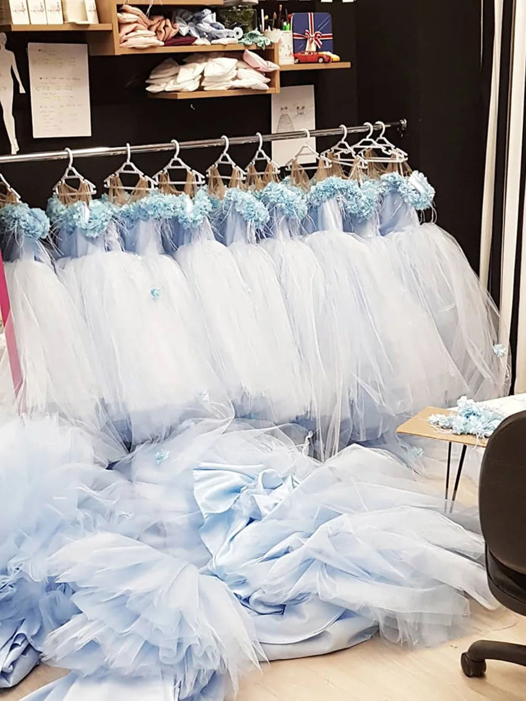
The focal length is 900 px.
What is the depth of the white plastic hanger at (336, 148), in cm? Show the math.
Edges: (340, 126), (340, 161)
Actual span ≈ 13.2 cm
Span in the image = 161 - 126 = 35 px
Depth = focal length * actual span / span in the image = 900 * 13.2 / 35 = 339.4 cm
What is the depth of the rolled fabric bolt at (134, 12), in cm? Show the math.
Edges: (117, 12), (147, 18)
Actual span ≈ 9.9 cm
Span in the image = sqrt((147 - 117)^2 + (18 - 12)^2) = 31 px
Depth = focal length * actual span / span in the image = 900 * 9.9 / 31 = 287.4 cm
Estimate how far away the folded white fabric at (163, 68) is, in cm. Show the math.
Edges: (148, 78), (179, 65)
Actual span ≈ 11.5 cm
Span in the image = sqrt((179 - 148)^2 + (78 - 65)^2) = 34 px
Depth = focal length * actual span / span in the image = 900 * 11.5 / 34 = 304.4 cm
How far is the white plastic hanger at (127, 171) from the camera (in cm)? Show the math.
Edges: (131, 146), (104, 188)
Actual span ≈ 16.2 cm
Span in the image = sqrt((131 - 104)^2 + (188 - 146)^2) = 50 px
Depth = focal length * actual span / span in the image = 900 * 16.2 / 50 = 291.6 cm
